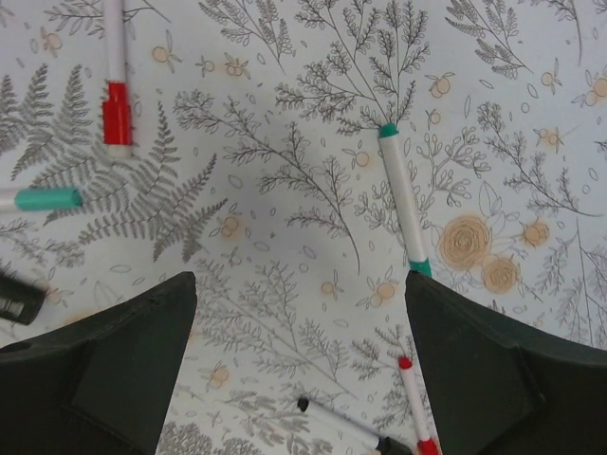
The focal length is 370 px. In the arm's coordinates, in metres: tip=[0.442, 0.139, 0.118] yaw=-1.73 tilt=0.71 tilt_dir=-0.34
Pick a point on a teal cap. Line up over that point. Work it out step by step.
Teal cap: pixel (32, 199)
Where the gripper would land: (279, 234)
Gap right in the picture ≈ -0.141 m
Gap up in the picture ≈ 0.026 m
Picture right, in the arm's axes = (cos(yaw), sin(yaw)) = (cos(-1.73), sin(-1.73)) = (-0.159, -0.987)
Picture up, in the arm's axes = (-sin(yaw), cos(yaw)) = (0.987, -0.159)
Move = gap right × picture right + gap up × picture up = -0.141 × (-0.159, -0.987) + 0.026 × (0.987, -0.159) = (0.048, 0.135) m
Goal = tip + move = (0.442, 0.139) + (0.048, 0.135) = (0.490, 0.274) m
Distance to move = √(0.048² + 0.135²) = 0.143 m
Lined up to begin with (within 0.02 m)? 0.143 ≥ 0.02, so no
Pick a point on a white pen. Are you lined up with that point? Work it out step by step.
White pen: pixel (395, 160)
Where the gripper would land: (279, 234)
Gap right in the picture ≈ 0.073 m
Gap up in the picture ≈ 0.047 m
Picture right, in the arm's axes = (cos(yaw), sin(yaw)) = (cos(-1.73), sin(-1.73)) = (-0.159, -0.987)
Picture up, in the arm's axes = (-sin(yaw), cos(yaw)) = (0.987, -0.159)
Move = gap right × picture right + gap up × picture up = 0.073 × (-0.159, -0.987) + 0.047 × (0.987, -0.159) = (0.035, -0.080) m
Goal = tip + move = (0.442, 0.139) + (0.035, -0.080) = (0.477, 0.059) m
Distance to move = √(0.035² + (-0.080)²) = 0.087 m
Lined up (within 0.02 m)? 0.087 ≥ 0.02, so no
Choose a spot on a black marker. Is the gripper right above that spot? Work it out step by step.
Black marker: pixel (22, 299)
Where the gripper would land: (279, 234)
Gap right in the picture ≈ -0.155 m
Gap up in the picture ≈ -0.033 m
Picture right, in the arm's axes = (cos(yaw), sin(yaw)) = (cos(-1.73), sin(-1.73)) = (-0.159, -0.987)
Picture up, in the arm's axes = (-sin(yaw), cos(yaw)) = (0.987, -0.159)
Move = gap right × picture right + gap up × picture up = -0.155 × (-0.159, -0.987) + (-0.033) × (0.987, -0.159) = (-0.008, 0.158) m
Goal = tip + move = (0.442, 0.139) + (-0.008, 0.158) = (0.434, 0.297) m
Distance to move = √((-0.008)² + 0.158²) = 0.158 m
Lined up (within 0.02 m)? 0.158 ≥ 0.02, so no
